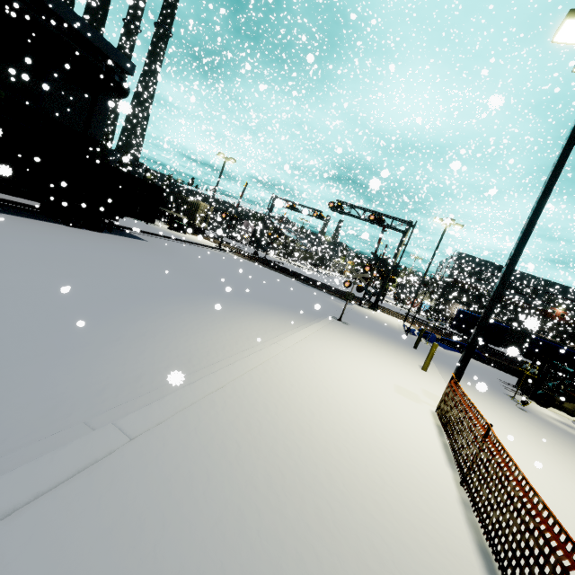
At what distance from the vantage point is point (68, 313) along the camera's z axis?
19.4ft

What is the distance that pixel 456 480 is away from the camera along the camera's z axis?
4.77m

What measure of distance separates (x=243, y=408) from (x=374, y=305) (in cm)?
2456

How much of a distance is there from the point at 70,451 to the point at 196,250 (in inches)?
884

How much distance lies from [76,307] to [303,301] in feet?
44.7

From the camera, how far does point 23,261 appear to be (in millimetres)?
7695

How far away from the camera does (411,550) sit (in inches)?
122

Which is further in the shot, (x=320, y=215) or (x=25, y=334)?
(x=320, y=215)

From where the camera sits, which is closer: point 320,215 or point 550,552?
point 550,552

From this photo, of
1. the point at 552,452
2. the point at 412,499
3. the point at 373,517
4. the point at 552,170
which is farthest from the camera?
the point at 552,452

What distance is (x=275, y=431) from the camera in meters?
4.20

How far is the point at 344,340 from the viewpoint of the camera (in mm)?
11398

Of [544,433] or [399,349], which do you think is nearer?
[544,433]

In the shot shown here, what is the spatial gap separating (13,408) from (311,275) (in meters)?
46.4

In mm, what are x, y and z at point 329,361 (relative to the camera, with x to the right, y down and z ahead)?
(1186, 2105, 8164)

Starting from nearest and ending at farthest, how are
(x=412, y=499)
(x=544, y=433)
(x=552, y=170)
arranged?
1. (x=412, y=499)
2. (x=552, y=170)
3. (x=544, y=433)

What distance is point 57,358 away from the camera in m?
4.44

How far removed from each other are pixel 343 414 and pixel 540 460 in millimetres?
5983

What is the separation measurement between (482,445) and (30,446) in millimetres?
5964

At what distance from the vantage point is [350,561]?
274 cm

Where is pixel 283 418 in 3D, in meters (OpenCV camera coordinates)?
(-0.06, 2.10, 4.61)

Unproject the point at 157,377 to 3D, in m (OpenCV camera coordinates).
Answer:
(-2.20, 1.53, 4.88)

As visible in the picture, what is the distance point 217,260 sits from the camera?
75.3 ft
